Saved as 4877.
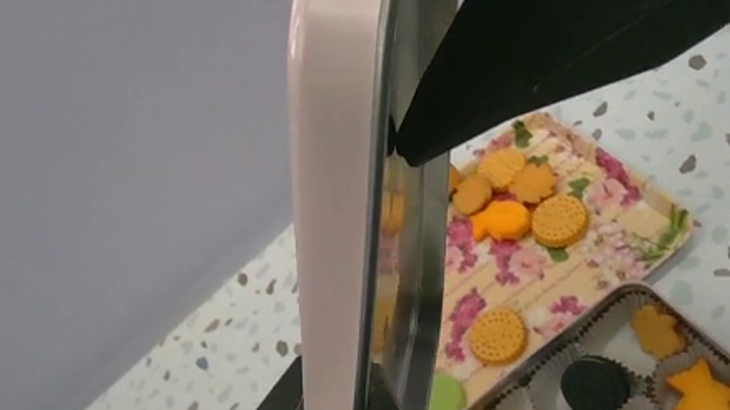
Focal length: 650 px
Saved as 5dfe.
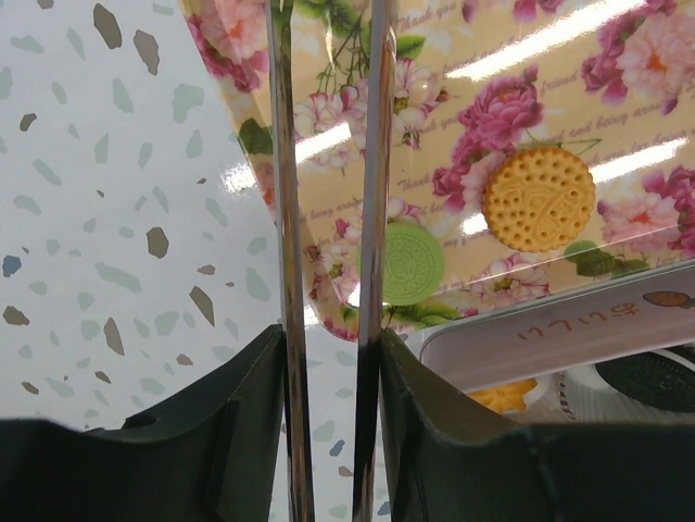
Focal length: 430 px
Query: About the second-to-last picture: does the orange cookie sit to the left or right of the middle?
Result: right
